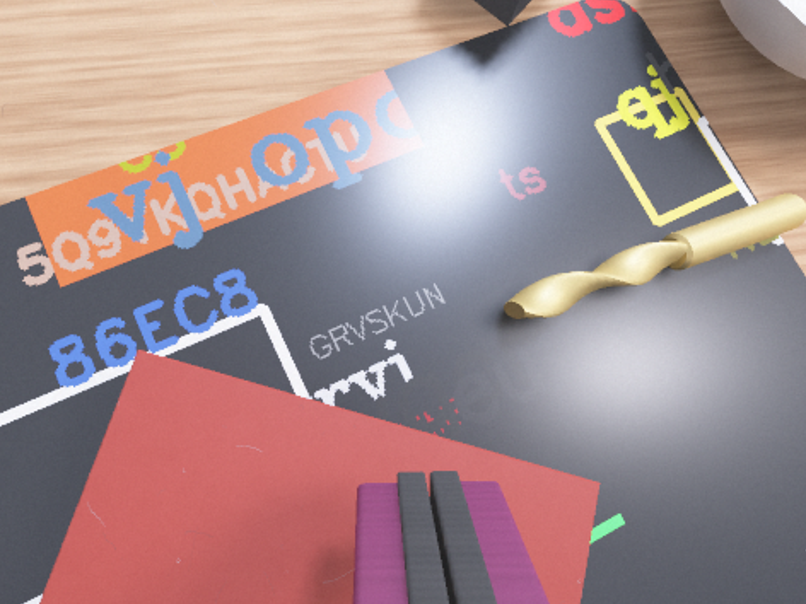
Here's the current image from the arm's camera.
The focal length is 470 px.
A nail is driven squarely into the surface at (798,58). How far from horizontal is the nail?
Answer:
38 degrees
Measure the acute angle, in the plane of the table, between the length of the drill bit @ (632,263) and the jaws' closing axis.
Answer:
19 degrees
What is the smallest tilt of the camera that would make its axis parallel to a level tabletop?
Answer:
71 degrees
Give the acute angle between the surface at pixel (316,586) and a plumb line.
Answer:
90 degrees
